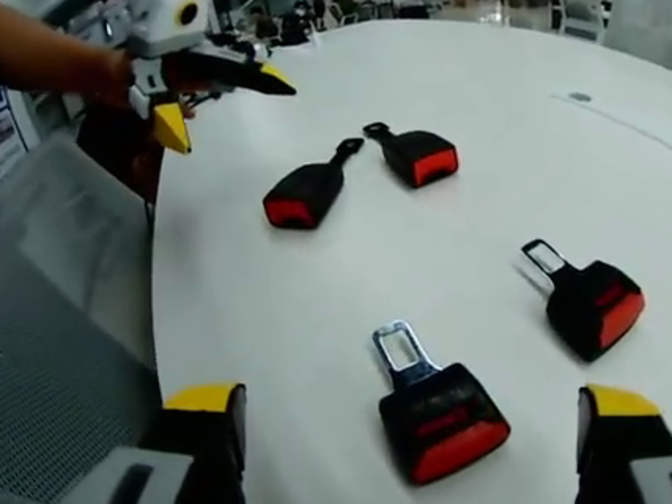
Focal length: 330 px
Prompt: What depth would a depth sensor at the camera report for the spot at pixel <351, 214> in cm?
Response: 28.1

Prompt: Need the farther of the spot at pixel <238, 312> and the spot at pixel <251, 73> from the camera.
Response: spot at pixel <251, 73>

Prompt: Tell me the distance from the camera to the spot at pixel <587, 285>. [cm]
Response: 14.1

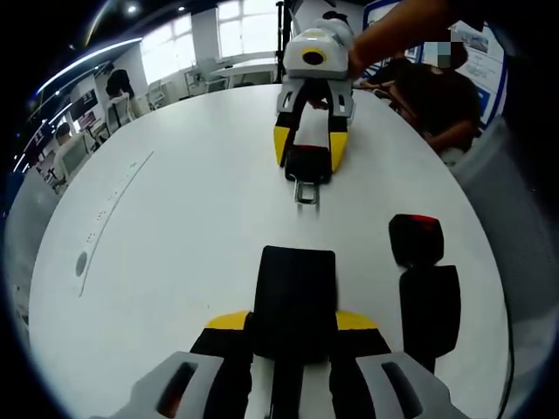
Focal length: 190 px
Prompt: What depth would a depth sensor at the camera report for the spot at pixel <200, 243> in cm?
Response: 16.3

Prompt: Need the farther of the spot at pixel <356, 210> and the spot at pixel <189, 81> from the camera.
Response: spot at pixel <189, 81>

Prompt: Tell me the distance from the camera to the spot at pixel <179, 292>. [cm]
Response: 13.4

